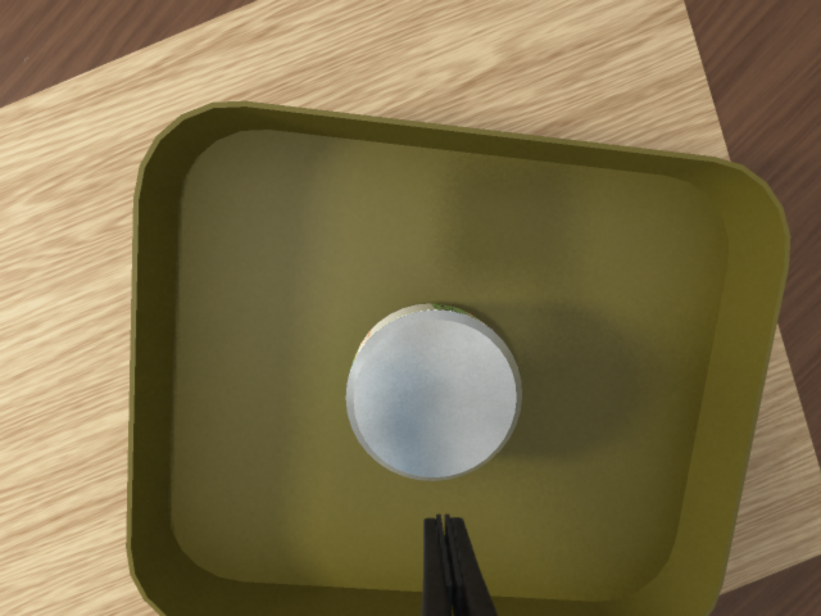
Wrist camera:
In the gripper's camera frame, the direction toward the spot at column 575, row 540 is down.
From the end effector fingertips to the can it is 3.9 in.
To line up on the tray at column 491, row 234, the camera view shows the gripper should go up.
To point right at the spot at column 153, row 84, I need to shift 5.2 in to the left and 5.8 in up.
